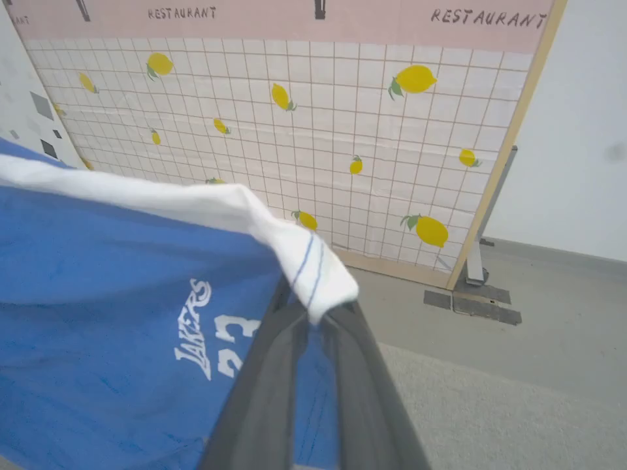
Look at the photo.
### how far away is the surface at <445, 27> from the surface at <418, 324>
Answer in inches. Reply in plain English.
Close to 26.4 inches.

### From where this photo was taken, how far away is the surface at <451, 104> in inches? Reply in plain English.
24.5 inches or so.

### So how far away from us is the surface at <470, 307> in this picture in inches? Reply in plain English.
Roughly 35.0 inches.

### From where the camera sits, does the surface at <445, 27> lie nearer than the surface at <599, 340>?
yes

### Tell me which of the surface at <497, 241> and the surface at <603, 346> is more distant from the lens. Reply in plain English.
Looks like the surface at <497, 241>.

